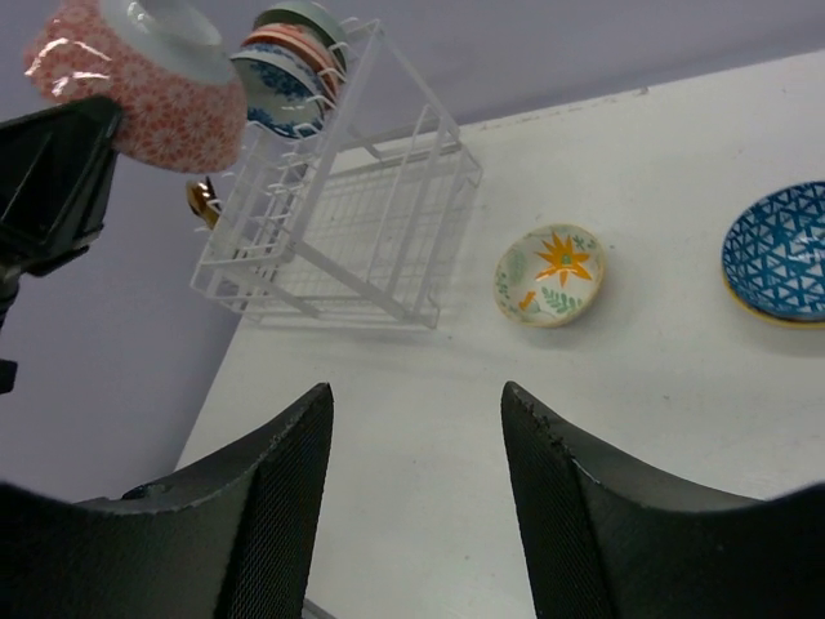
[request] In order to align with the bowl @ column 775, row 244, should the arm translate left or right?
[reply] right
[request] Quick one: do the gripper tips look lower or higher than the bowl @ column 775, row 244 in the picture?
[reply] lower
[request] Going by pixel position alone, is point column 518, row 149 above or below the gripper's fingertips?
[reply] above
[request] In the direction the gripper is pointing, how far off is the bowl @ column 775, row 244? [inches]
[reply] 9.5
